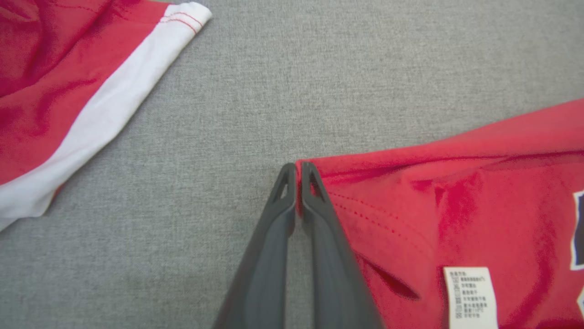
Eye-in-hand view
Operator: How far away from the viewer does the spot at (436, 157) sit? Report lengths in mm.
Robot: 115 mm
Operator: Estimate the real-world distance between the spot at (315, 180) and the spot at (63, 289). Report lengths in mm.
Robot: 142 mm
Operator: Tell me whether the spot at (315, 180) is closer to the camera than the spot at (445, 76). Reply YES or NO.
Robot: YES
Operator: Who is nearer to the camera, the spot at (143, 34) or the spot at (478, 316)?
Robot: The spot at (478, 316)
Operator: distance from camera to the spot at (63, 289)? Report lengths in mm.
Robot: 107 mm
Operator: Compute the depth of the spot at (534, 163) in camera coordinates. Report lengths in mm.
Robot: 123 mm
